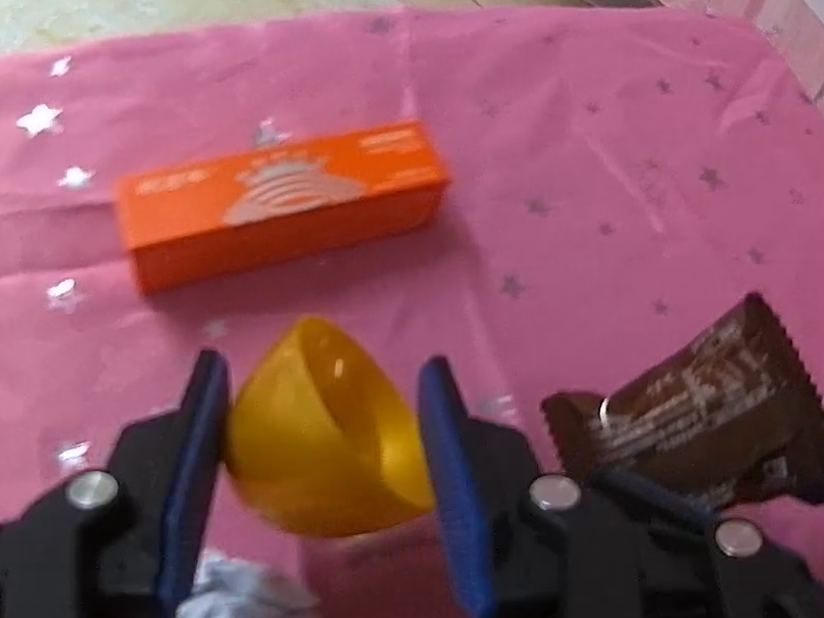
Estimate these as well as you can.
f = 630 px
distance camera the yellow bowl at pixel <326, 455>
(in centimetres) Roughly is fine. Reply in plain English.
Relative to the camera, the yellow bowl at pixel <326, 455> sits at a depth of 9 centimetres.
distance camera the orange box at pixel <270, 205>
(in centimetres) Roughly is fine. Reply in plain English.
Relative to the camera, the orange box at pixel <270, 205> sits at a depth of 16 centimetres.
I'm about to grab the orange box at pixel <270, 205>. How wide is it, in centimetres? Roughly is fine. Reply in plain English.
For the orange box at pixel <270, 205>, the width is 3 centimetres.
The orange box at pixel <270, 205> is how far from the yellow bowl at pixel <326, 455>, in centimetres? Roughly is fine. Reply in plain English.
The Euclidean distance from the yellow bowl at pixel <326, 455> to the orange box at pixel <270, 205> measures 8 centimetres.
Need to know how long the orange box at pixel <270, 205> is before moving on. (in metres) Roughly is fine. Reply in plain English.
A ruler laid along the orange box at pixel <270, 205> would read about 0.09 metres.
